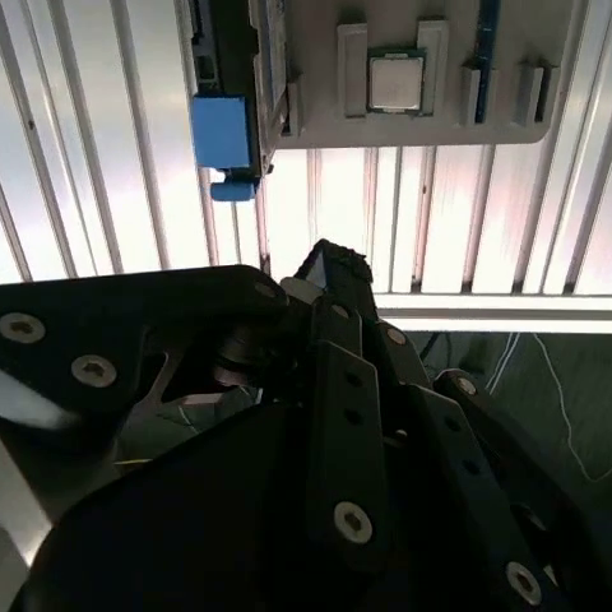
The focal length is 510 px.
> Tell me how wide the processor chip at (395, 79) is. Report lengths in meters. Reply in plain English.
I'd put it at 0.033 m.
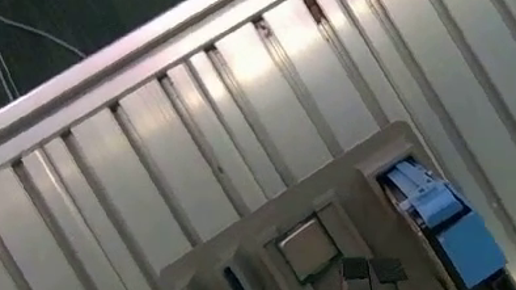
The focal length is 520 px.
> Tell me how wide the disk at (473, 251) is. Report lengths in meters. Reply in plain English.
I'd put it at 0.021 m.
